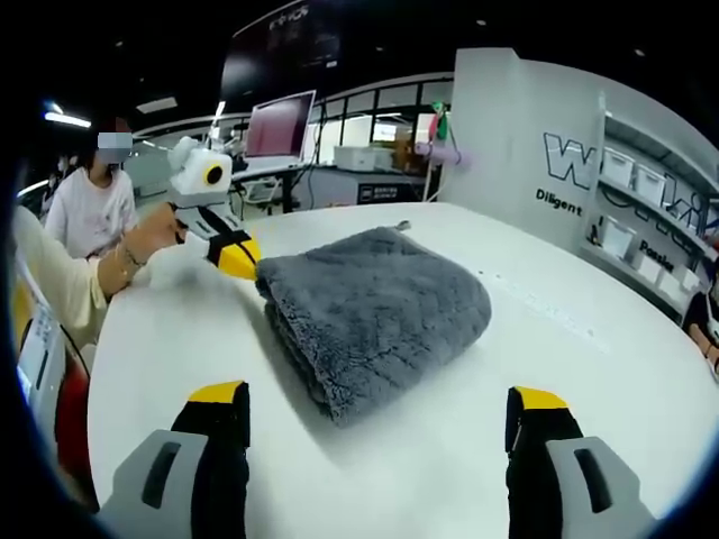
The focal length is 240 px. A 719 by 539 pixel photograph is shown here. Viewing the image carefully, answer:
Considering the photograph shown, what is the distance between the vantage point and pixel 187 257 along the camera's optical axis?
338 mm

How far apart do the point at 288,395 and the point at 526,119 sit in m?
2.826

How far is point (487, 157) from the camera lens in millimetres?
2100

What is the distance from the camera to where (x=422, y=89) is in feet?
9.448

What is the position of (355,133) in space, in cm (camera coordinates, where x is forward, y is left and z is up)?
(433.2, 37.1, 311.7)

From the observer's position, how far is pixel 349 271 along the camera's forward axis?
20.6 cm

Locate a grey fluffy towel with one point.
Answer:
(376,309)

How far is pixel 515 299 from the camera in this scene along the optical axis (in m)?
0.326

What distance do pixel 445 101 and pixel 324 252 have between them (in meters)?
3.820

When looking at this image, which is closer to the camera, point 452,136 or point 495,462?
point 495,462

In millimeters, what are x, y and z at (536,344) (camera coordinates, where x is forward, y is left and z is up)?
(235, -201, -78)

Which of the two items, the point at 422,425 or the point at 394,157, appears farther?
the point at 394,157

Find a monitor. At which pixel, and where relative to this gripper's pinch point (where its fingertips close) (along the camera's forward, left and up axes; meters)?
(281, 124), offset (0.487, 0.312, 0.568)

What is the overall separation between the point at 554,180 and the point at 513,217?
63.9cm

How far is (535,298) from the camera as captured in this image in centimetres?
33.5

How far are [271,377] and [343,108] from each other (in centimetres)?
583.4

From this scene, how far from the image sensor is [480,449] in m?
0.129

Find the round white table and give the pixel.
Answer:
(607, 371)

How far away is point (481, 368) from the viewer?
20.3 centimetres

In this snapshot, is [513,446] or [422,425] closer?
[513,446]
